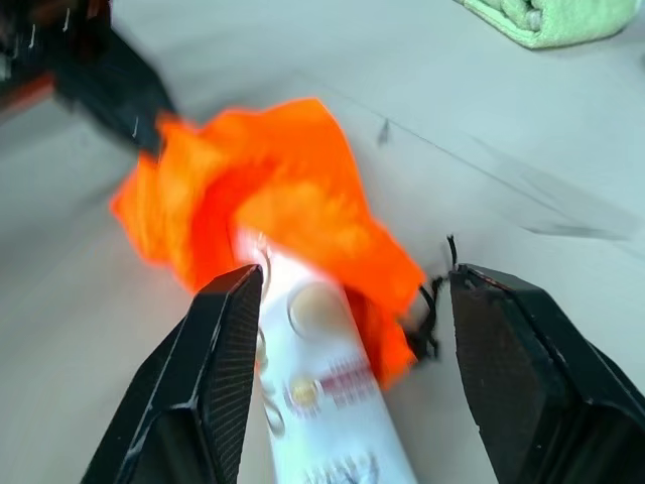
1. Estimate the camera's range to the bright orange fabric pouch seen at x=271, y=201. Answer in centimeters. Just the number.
15.2
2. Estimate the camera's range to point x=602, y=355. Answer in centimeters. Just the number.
6.4
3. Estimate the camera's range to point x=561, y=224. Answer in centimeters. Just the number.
22.7
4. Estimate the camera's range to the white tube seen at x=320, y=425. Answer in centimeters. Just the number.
13.0
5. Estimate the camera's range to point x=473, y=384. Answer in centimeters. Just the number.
8.7
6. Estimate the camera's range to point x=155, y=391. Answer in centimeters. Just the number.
6.0
